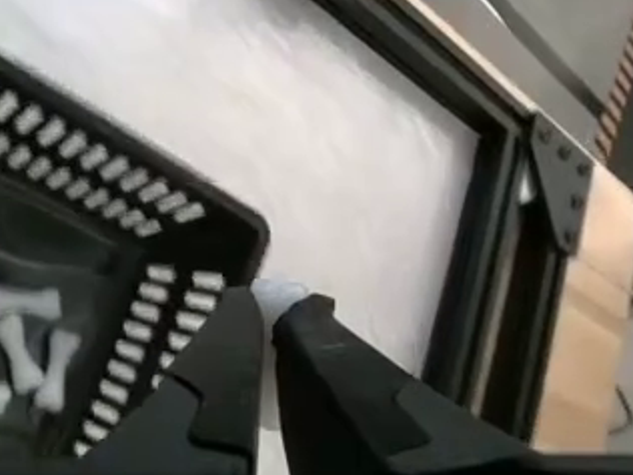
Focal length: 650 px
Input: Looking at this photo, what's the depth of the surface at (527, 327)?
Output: 36.2 cm
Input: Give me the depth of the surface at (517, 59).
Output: 188.2 cm
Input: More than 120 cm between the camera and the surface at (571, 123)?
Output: yep
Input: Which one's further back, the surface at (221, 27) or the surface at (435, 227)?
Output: the surface at (435, 227)
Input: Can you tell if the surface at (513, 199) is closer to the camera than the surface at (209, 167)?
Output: nope
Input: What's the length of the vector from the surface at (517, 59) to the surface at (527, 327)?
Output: 167.2 cm
